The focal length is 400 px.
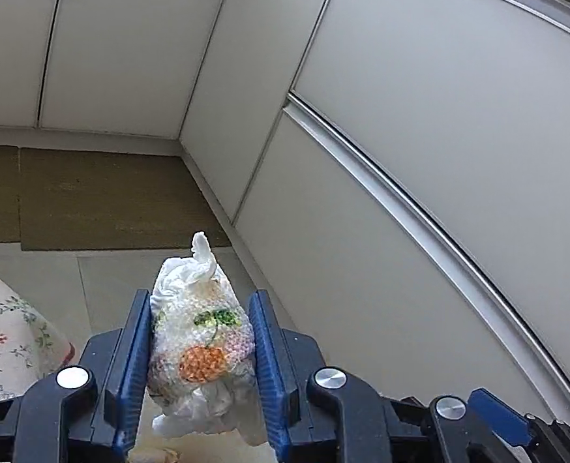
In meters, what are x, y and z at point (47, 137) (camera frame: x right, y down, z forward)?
(-0.621, -0.246, 0.907)

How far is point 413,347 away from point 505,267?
168 millimetres

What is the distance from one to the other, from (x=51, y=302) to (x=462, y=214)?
0.67 metres

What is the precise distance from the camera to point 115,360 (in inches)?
3.25

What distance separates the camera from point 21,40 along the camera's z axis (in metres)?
0.69

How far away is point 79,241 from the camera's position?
762 millimetres

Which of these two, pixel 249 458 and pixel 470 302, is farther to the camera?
pixel 470 302

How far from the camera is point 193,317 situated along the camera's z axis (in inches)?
4.33

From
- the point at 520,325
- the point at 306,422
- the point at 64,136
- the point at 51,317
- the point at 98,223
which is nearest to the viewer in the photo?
the point at 306,422

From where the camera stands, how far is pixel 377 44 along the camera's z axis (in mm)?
550

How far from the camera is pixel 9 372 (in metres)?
0.27

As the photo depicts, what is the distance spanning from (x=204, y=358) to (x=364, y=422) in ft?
0.15

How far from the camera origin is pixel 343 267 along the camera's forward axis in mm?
626

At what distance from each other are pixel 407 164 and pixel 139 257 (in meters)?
0.57

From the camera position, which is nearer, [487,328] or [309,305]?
[487,328]

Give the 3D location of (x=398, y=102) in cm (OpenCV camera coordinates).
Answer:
(16.5, -17.6, 53.4)

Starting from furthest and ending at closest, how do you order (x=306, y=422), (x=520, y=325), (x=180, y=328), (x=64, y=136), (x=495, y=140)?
(x=64, y=136)
(x=495, y=140)
(x=520, y=325)
(x=180, y=328)
(x=306, y=422)

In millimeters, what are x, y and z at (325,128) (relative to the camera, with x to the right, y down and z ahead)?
(70, -167, 647)

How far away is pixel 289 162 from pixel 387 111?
9.05 inches

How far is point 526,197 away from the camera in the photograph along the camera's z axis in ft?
1.30

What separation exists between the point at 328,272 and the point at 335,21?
1.373ft

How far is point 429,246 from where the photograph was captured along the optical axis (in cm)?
50.3

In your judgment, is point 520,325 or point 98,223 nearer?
point 520,325
